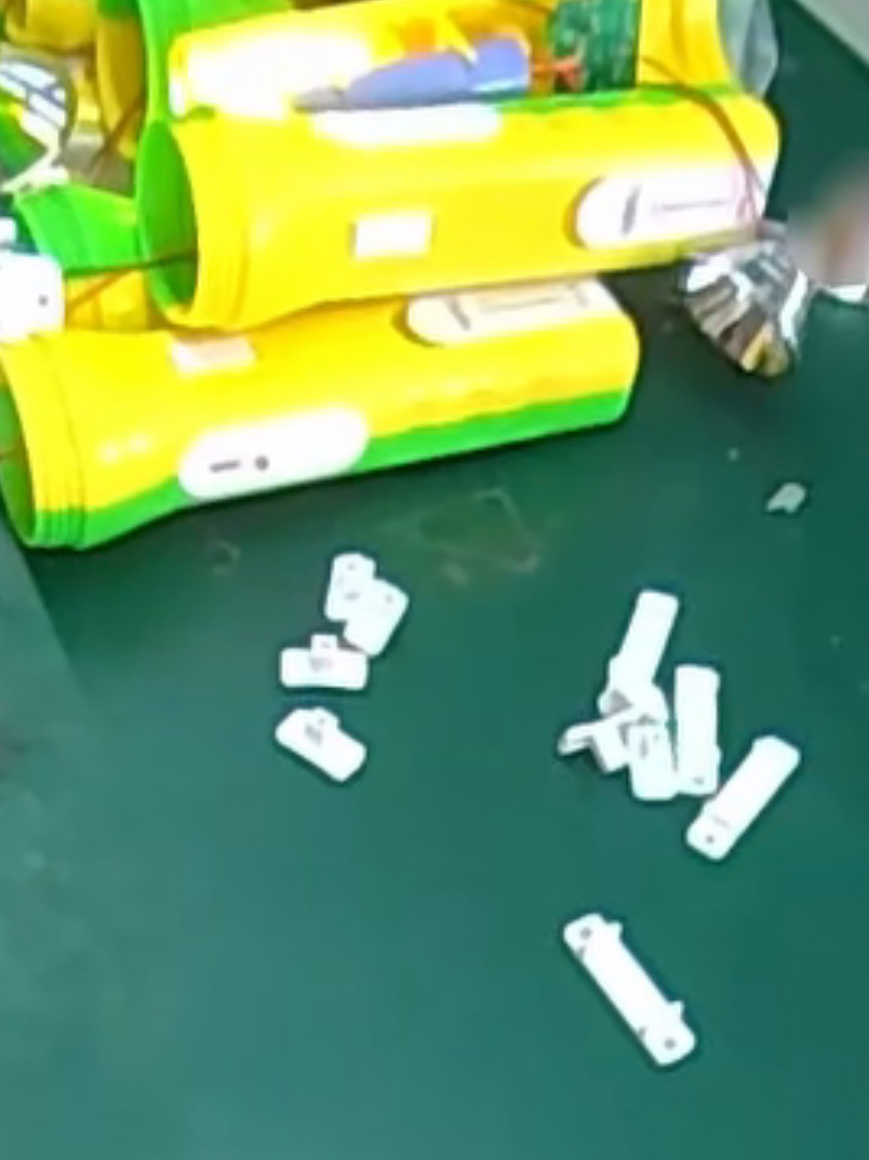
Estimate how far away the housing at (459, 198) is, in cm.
46.9
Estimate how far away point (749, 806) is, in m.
0.430
